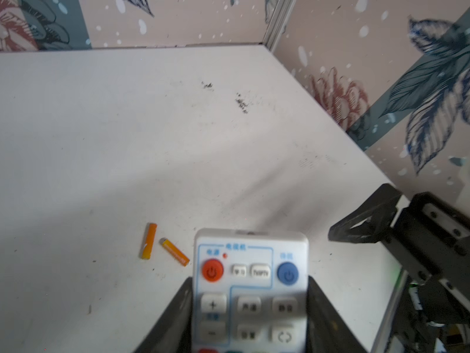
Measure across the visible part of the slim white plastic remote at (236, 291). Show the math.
Actual size ≈ 4.6 cm
Edges: (193, 290), (306, 293)
Apparent size = √((306 - 193)² + (293 - 290)²) = 113 px
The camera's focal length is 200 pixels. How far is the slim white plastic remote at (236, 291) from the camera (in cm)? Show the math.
Depth = focal length · actual size / apparent size = 200 · 4.6 / 113 = 8.1 cm
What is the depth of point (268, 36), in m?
0.73
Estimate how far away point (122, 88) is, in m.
0.38
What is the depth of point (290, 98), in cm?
59.9
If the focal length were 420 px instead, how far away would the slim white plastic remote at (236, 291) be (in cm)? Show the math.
Depth = focal length · actual size / apparent size = 420 · 4.6 / 113 = 17.1 cm
